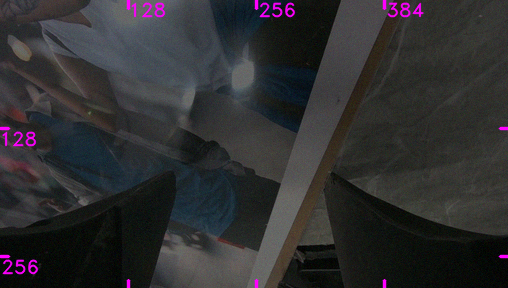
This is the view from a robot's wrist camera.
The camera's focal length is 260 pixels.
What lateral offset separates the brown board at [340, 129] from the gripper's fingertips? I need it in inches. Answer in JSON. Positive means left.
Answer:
{"left_in": -1.8}
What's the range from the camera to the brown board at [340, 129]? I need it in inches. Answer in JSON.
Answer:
{"value_in": 4.9}
